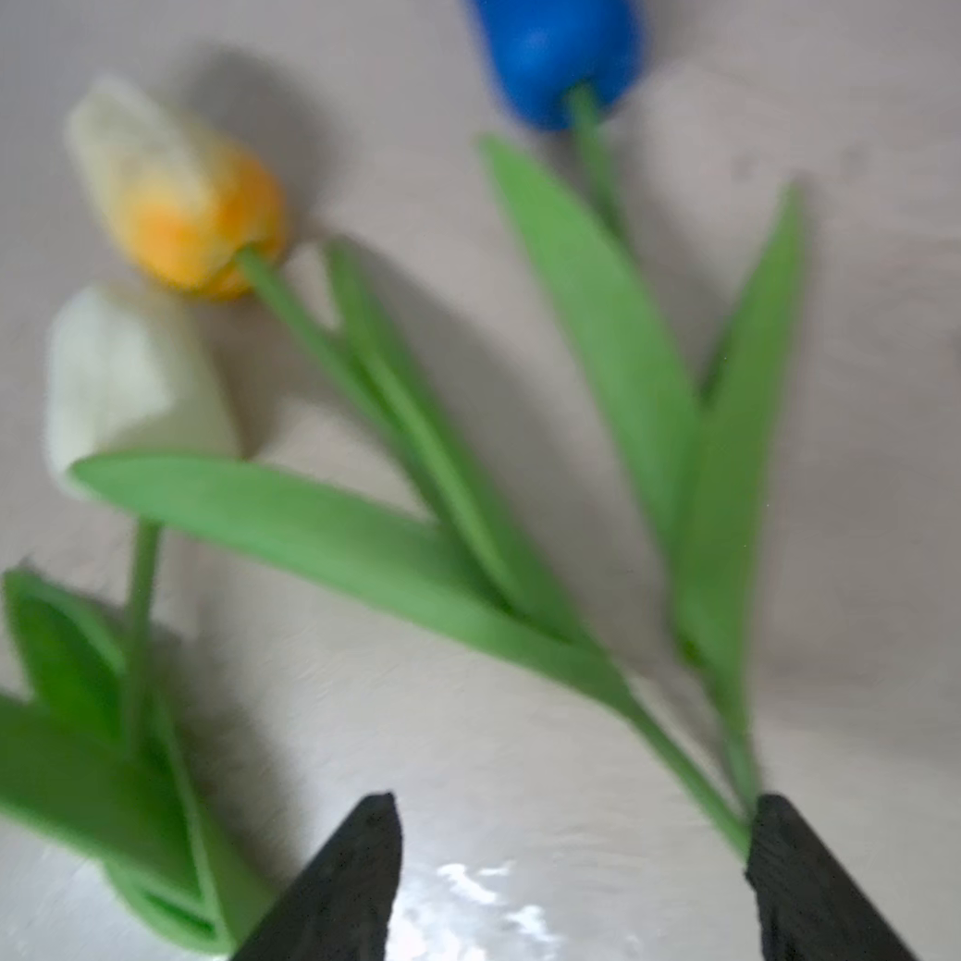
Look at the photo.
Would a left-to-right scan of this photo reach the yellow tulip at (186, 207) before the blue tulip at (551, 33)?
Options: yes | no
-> yes
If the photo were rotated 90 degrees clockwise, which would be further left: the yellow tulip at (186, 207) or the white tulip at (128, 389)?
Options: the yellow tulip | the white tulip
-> the white tulip
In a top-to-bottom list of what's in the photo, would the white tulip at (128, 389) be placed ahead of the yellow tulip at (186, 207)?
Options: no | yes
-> no
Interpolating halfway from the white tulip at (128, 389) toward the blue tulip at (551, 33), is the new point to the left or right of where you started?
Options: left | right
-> right
